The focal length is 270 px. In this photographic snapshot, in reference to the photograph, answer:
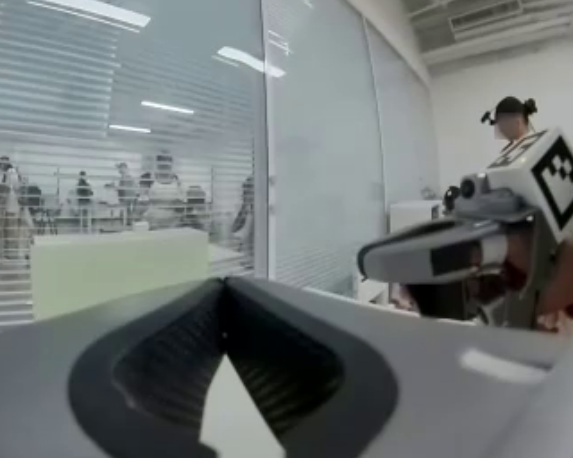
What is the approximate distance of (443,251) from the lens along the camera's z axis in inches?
6.81

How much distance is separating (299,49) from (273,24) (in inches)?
6.86

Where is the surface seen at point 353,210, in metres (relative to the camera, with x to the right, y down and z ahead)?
(0.325, -0.083, 1.354)

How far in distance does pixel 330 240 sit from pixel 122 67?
1013mm

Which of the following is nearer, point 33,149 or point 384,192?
point 33,149

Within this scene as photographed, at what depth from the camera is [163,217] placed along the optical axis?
0.624m

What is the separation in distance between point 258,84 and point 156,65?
1.195 ft

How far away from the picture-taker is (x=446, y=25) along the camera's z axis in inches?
105.23

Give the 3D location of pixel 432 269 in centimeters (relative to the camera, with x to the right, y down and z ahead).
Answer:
(9.3, 2.9, 17.8)

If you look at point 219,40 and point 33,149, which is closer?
point 33,149

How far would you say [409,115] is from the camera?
2.207 metres

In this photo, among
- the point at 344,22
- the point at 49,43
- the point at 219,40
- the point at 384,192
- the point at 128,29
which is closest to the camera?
the point at 49,43

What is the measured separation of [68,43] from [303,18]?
100.1 centimetres

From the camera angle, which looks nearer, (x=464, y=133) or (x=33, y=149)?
(x=33, y=149)

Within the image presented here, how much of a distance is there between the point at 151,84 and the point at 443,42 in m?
3.704

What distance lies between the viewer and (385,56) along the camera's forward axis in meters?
1.819

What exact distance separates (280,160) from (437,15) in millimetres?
3336

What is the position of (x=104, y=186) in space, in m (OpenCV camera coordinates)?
(-0.390, -0.073, 0.499)

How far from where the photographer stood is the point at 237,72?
28.48 inches

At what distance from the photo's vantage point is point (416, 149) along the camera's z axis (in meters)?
2.347

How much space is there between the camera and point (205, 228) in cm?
72.2

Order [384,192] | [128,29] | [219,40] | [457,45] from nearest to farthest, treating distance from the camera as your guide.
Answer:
[128,29], [219,40], [384,192], [457,45]

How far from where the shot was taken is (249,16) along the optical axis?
0.735m
